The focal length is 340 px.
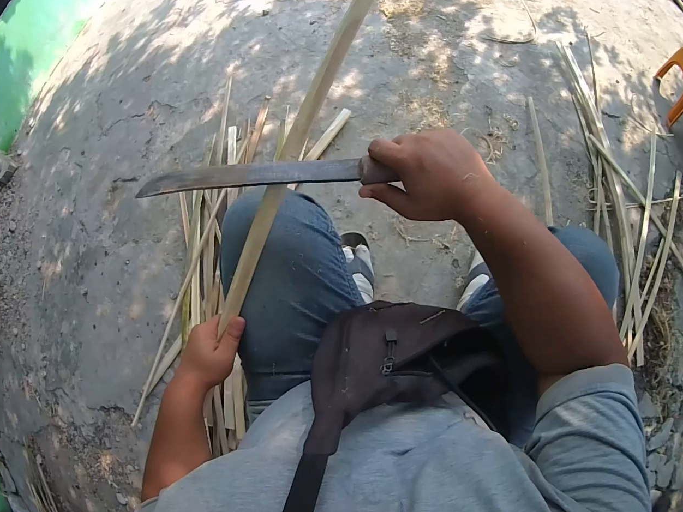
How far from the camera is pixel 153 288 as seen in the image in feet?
2.700

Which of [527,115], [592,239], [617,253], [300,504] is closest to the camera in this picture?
[300,504]

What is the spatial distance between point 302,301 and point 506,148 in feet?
2.341

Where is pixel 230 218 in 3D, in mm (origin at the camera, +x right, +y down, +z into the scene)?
(-146, -48, 425)

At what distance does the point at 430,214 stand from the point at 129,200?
0.935 meters

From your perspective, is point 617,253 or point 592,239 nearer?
point 592,239

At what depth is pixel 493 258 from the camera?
30.8 cm

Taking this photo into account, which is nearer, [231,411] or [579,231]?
[579,231]

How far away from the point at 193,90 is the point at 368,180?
955 mm

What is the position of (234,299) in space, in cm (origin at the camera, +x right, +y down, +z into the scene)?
(-13.4, 5.5, 40.3)

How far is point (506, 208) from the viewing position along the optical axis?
293 mm

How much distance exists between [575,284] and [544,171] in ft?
2.003

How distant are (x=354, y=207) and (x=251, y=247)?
46.9 centimetres

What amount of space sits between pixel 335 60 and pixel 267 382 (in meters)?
0.416

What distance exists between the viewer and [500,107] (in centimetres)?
81.6

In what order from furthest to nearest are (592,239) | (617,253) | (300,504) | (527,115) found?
(527,115)
(617,253)
(592,239)
(300,504)

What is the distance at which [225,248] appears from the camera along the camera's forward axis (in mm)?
424

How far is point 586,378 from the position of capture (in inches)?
9.33

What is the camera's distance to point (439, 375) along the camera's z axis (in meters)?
0.313

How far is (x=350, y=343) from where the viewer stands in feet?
1.123

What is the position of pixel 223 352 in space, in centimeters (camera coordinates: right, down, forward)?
(-14.7, 12.3, 39.4)

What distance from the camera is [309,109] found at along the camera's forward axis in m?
0.356

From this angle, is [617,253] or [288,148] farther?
[617,253]
